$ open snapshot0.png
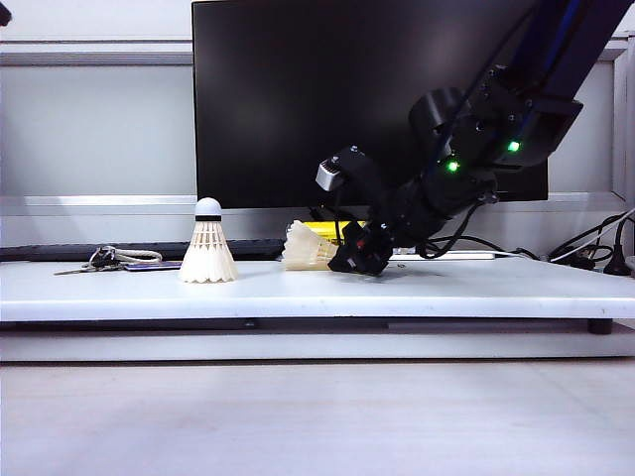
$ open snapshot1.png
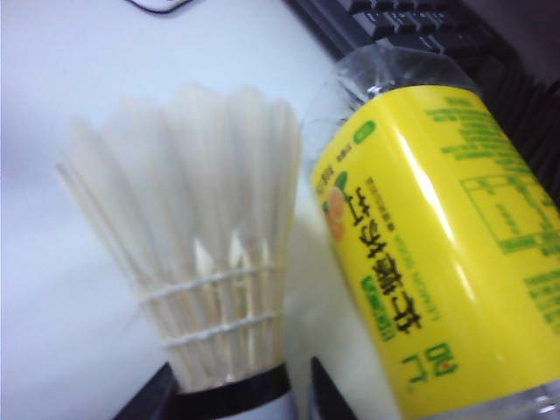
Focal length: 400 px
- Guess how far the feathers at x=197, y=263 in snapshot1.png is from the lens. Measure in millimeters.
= 84
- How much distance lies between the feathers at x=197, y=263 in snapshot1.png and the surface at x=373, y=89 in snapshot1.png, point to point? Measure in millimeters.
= 77
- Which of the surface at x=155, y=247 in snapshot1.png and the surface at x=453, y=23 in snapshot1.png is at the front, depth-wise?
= surface at x=155, y=247 in snapshot1.png
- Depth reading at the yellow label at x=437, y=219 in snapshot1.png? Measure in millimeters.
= 100
